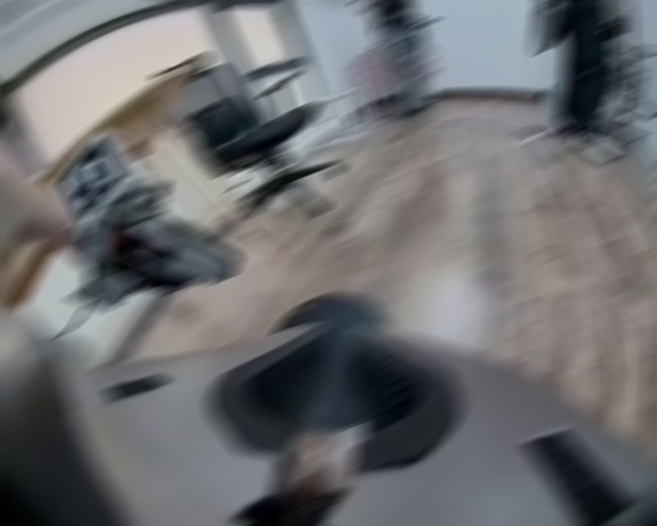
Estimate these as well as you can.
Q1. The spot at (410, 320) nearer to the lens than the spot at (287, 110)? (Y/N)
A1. Y

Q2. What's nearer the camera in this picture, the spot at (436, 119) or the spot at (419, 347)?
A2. the spot at (419, 347)

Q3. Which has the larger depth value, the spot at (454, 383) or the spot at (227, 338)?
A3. the spot at (227, 338)

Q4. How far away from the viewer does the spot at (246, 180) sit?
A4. 50.0 in

